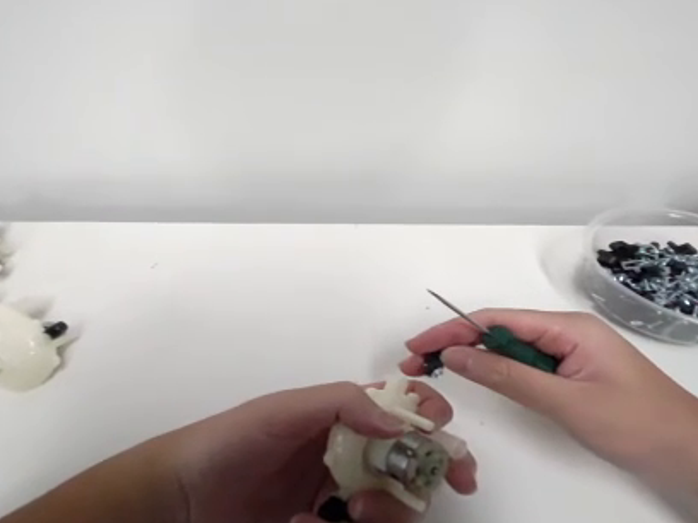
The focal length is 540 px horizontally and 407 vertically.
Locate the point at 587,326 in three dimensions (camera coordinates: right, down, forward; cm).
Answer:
(12.2, 4.0, 31.3)

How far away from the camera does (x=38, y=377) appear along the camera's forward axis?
0.385 m

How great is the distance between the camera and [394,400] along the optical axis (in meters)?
0.322

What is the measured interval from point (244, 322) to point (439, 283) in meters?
0.162

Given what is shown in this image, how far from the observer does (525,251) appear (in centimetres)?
50.5

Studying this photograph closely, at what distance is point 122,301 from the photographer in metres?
0.446

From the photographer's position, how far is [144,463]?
0.301m

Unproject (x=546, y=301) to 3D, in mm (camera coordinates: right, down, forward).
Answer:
(154, 36, 465)

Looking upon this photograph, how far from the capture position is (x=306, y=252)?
48.5 centimetres

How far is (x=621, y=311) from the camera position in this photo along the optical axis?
43.5 centimetres

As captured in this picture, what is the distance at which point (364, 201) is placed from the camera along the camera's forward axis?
59.5 cm

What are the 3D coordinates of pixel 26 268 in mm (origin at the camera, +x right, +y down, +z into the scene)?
(-282, 9, 474)

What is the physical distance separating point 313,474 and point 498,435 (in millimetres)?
127

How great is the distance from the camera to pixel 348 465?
30.4 centimetres

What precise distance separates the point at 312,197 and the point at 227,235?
121mm
